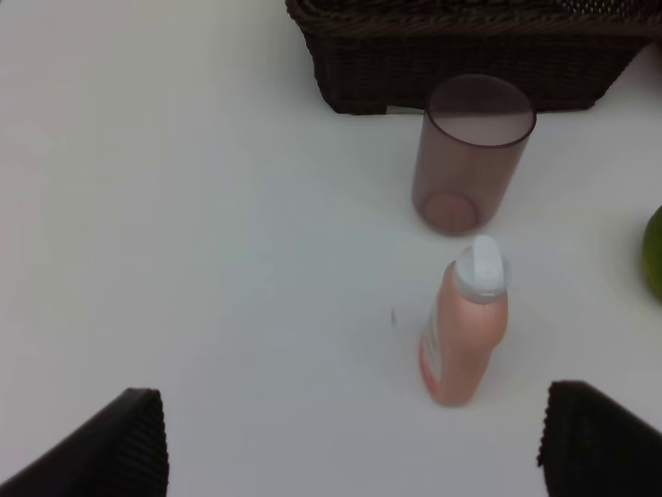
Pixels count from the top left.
The camera's distance to the point at [604, 18] comes out to 17.5 inches.
The camera's distance to the point at [306, 422] comes out to 15.1 inches.
The camera's distance to the point at [310, 216] comes out to 18.6 inches.
The camera's distance to the point at [524, 322] comes out to 16.9 inches.
The camera's distance to the point at [601, 224] comes out to 18.9 inches.
